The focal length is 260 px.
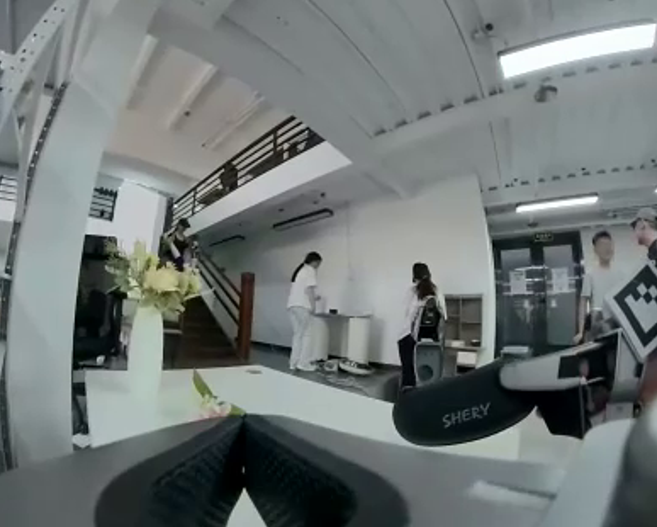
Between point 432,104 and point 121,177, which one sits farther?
point 121,177

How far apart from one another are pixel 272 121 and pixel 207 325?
175.93 inches

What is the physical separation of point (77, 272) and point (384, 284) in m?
3.56

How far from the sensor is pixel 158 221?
256.1cm

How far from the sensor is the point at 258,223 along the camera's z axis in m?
4.89

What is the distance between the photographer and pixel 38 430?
1.182 ft

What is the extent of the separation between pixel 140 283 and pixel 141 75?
636.4cm

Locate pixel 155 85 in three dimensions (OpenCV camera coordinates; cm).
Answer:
(-344.8, -413.2, 425.1)

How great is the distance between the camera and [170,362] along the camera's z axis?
2.37 metres

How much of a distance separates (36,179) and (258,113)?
5615mm

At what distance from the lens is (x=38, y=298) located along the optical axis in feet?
1.50

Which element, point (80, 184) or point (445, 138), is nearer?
point (80, 184)

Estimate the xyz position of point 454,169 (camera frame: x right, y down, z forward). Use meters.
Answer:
(1.665, -1.217, 3.354)

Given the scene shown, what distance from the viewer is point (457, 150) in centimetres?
297.5

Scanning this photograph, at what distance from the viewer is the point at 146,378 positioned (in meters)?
0.39

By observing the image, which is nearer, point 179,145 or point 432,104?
point 432,104

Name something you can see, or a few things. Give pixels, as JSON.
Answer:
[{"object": "strip light", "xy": [576, 48]}, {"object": "ribbed white ceiling", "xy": [386, 14]}]

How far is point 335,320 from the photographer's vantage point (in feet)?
13.03
